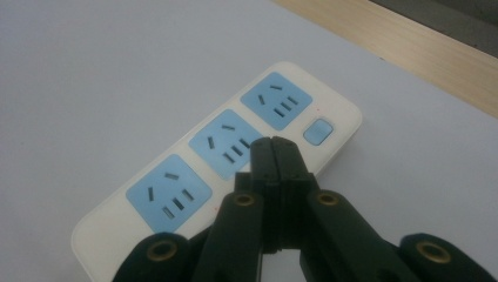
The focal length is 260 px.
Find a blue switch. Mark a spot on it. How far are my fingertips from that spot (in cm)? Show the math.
Where the fingertips would meet: at (268, 160), depth ≈ 11.2 cm
Blue switch: at (318, 129), depth ≈ 15.1 cm
Forward = object depth - fingertip depth = 15.1 - 11.2 = 3.9 cm
Right of the fingertips ≈ 3.3 cm
Down from the fingertips ≈ -1.5 cm
Distance = √(forward² + right² + down²) = √(3.9² + 3.3² + (-1.5)²) = 5.3 cm
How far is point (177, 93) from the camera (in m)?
0.198
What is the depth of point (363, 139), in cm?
18.0
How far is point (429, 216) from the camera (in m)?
0.156
